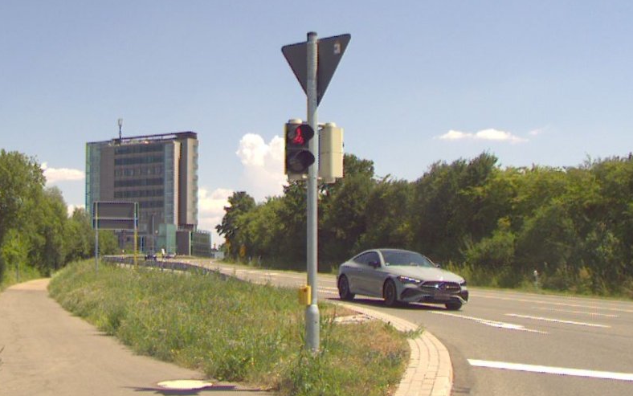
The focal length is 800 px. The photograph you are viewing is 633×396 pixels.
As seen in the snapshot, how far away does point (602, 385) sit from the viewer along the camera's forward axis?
8.88m

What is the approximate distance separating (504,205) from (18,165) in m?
30.3

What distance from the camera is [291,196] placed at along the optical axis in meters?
78.6

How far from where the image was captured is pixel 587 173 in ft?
158

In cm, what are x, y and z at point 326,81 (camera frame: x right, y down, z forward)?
(7, -123, 910)

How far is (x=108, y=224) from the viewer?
37778mm

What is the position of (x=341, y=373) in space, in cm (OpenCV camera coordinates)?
(22, 169, 809)

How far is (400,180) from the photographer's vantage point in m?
60.1

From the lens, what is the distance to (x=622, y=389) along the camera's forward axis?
868 centimetres

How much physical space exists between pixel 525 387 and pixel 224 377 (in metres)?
3.29

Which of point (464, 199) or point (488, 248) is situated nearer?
point (488, 248)

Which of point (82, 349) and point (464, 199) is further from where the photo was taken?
point (464, 199)

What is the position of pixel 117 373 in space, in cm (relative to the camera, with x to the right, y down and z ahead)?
(-247, 211, 966)

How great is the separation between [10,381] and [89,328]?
8.16 meters

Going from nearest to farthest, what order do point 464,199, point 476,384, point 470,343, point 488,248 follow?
point 476,384
point 470,343
point 488,248
point 464,199

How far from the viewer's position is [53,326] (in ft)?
56.8

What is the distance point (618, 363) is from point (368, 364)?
3.47 meters

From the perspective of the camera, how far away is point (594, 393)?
845 centimetres

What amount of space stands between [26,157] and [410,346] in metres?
40.3

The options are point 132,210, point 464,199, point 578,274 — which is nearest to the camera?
point 132,210

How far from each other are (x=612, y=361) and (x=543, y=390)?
2624 millimetres

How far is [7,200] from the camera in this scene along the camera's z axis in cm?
4181
